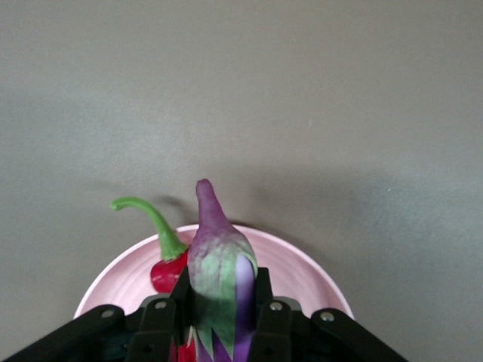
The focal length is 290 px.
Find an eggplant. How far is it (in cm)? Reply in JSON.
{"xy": [219, 257], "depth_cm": 12.3}
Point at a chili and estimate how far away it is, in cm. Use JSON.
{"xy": [167, 260], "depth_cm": 19.0}
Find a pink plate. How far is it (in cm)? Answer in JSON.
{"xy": [294, 264], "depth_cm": 20.2}
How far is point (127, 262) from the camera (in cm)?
19.8
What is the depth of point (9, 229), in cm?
21.8
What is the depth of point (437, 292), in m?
0.220
